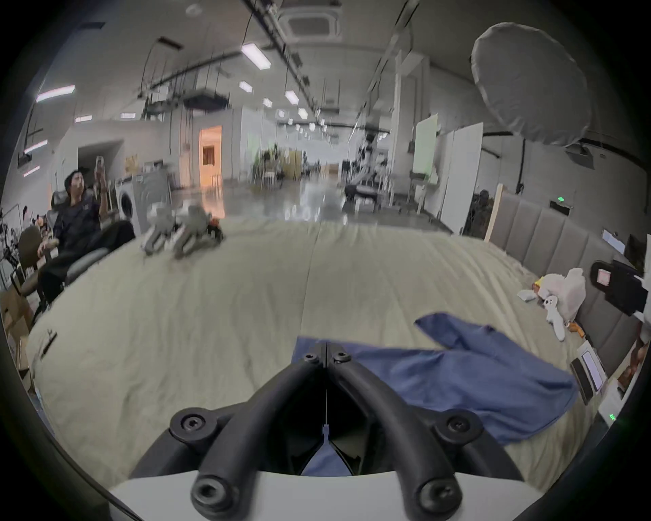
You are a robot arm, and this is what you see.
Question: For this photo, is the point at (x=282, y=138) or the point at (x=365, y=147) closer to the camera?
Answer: point at (x=365, y=147)

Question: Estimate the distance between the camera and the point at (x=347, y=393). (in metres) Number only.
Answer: 0.07

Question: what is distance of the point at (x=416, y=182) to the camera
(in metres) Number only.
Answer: 3.60

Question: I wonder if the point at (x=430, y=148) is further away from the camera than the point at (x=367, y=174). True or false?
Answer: false

